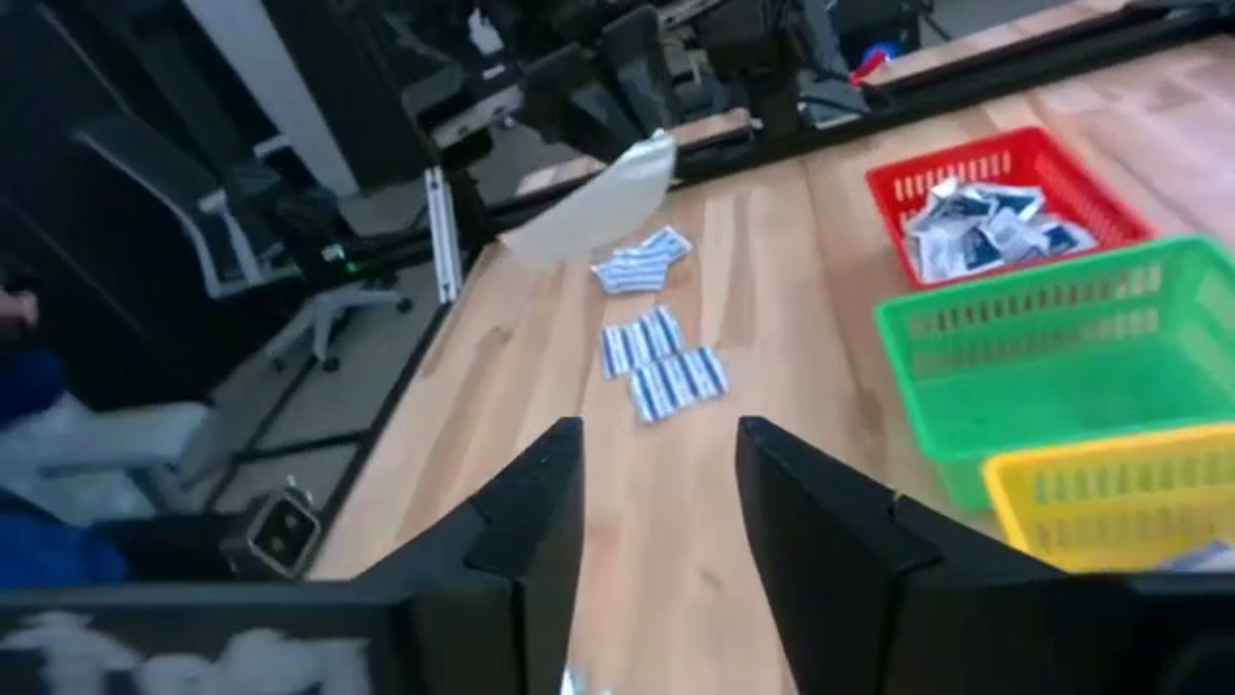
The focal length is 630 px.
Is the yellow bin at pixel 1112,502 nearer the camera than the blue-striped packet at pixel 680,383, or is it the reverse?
the yellow bin

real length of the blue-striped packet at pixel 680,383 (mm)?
Maybe 64 millimeters.

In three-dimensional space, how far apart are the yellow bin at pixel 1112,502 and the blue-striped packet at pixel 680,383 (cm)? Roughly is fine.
Looks like 25 centimeters.

